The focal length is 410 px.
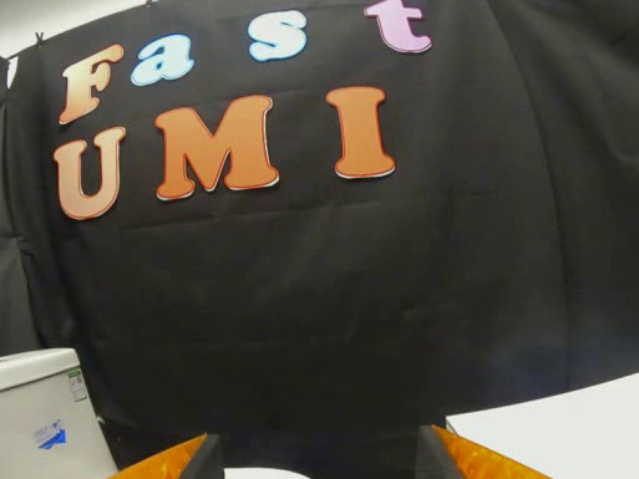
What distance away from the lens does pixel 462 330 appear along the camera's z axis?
1091 millimetres

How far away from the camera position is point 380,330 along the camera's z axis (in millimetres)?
1126

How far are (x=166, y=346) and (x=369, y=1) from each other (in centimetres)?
152.9

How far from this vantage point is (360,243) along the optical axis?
1156mm

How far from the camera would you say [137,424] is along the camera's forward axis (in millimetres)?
1220

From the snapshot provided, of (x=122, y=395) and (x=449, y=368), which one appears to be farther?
(x=122, y=395)

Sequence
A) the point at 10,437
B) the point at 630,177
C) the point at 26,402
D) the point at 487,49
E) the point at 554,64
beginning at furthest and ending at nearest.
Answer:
the point at 487,49 > the point at 554,64 > the point at 630,177 > the point at 26,402 > the point at 10,437

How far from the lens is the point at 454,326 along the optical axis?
1.10 metres

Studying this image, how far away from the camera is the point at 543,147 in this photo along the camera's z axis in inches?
42.78

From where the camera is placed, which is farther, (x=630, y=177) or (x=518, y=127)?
(x=518, y=127)

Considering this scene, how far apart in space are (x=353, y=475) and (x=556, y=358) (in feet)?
2.49

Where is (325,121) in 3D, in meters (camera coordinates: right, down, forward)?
(0.018, -0.415, 1.199)

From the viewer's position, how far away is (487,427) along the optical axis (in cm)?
47.4

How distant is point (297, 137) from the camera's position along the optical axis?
120.5 centimetres

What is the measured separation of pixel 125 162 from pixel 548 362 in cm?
155.6

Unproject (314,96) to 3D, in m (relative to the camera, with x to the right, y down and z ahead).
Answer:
(-0.016, -0.517, 1.210)

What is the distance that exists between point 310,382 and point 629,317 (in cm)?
96.5

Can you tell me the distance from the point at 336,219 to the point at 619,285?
849 mm

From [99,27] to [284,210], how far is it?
4.352 feet

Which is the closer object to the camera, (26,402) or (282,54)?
(26,402)

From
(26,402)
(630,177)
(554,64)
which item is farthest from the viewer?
(554,64)

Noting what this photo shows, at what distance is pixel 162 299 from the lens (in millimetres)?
1225

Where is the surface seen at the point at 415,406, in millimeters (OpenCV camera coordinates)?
(285, 559, 1086)
